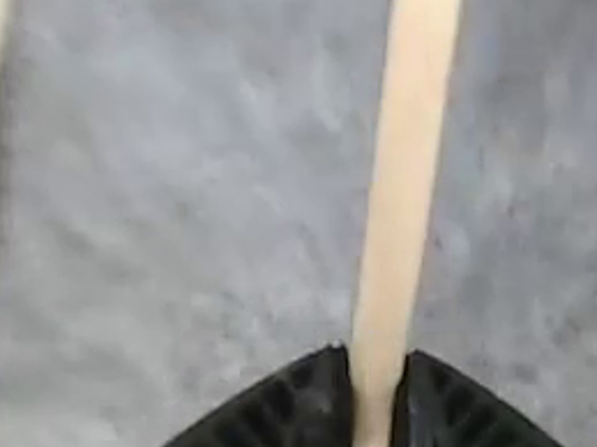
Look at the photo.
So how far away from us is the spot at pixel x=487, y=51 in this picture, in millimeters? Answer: The spot at pixel x=487, y=51 appears at a camera distance of 172mm.
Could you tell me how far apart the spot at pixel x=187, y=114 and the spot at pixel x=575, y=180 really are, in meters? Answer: The 3D distance between the spot at pixel x=187, y=114 and the spot at pixel x=575, y=180 comes to 0.069m.
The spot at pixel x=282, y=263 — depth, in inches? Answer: From the lens, the spot at pixel x=282, y=263 is about 7.6in away.
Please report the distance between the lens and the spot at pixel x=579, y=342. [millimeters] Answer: Measured from the camera, the spot at pixel x=579, y=342 is 187mm away.
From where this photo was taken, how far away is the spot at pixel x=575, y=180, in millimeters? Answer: The spot at pixel x=575, y=180 has a depth from the camera of 177mm.
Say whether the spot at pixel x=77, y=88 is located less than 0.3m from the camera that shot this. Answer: Yes
